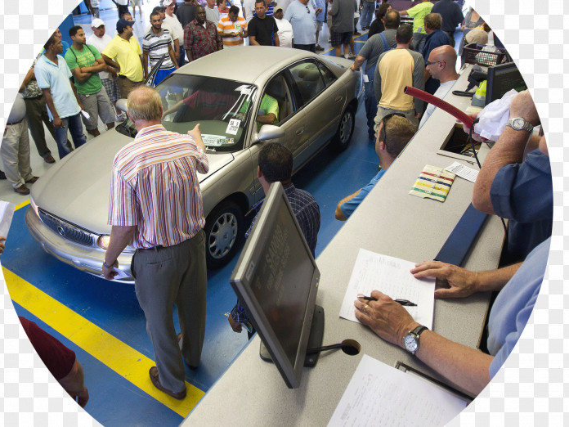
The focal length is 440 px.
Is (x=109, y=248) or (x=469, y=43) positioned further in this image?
(x=469, y=43)

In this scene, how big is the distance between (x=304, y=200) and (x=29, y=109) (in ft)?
15.1

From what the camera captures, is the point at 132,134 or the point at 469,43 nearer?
the point at 132,134

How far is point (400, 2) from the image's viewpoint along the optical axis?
14211mm

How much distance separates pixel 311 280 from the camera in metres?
1.98

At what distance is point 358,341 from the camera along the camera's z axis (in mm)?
1886

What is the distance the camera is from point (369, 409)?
63.5 inches

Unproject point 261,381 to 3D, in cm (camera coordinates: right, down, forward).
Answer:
(-9, 66, 174)

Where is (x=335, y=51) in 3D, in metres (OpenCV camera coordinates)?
(1.27, -4.03, 11.05)

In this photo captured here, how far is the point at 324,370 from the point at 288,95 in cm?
362

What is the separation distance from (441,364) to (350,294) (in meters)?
0.54

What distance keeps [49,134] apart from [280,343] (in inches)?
285

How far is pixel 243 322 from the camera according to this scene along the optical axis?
2579mm

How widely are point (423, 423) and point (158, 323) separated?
174 centimetres

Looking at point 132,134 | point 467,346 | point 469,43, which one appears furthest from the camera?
point 469,43

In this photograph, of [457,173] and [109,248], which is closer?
[109,248]

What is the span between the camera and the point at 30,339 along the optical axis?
175 centimetres

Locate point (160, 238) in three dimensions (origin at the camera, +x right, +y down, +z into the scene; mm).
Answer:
(-710, 143, 2513)

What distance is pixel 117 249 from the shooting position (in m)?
2.57

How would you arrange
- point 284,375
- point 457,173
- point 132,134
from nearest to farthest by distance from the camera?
1. point 284,375
2. point 457,173
3. point 132,134

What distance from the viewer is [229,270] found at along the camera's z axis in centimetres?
418

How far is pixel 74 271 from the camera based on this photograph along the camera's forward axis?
4.20m

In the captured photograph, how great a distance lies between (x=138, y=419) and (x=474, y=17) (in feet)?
31.2
